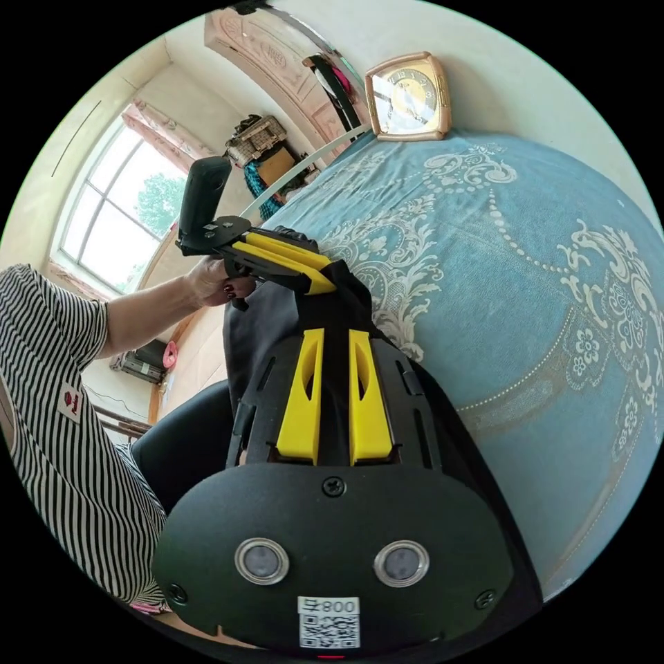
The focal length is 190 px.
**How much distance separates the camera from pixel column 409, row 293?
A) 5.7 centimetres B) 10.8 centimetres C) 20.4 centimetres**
C

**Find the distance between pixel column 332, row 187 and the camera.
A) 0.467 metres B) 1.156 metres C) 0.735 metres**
A

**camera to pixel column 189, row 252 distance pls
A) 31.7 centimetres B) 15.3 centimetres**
B

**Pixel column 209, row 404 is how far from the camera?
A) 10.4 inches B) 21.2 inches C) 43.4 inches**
A

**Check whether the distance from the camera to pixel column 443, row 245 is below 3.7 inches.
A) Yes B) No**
B

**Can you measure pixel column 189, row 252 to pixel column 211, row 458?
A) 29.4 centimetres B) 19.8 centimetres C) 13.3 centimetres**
A

